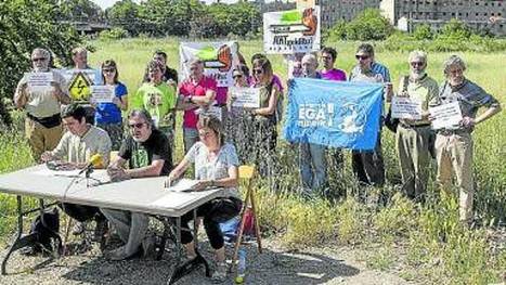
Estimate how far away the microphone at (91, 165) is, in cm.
646.1
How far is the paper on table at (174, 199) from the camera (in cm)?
561.7
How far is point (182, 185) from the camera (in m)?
6.000
